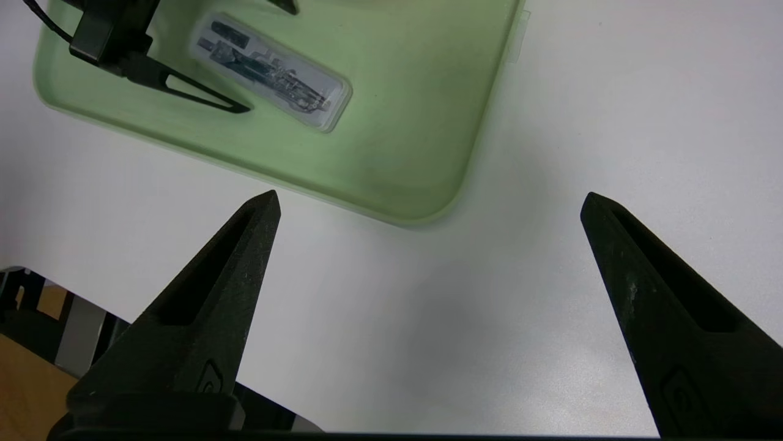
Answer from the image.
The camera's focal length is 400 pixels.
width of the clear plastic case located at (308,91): 4 centimeters
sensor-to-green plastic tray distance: 25 centimeters
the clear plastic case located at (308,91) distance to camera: 25 centimeters
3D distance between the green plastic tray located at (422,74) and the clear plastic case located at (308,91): 7 centimeters
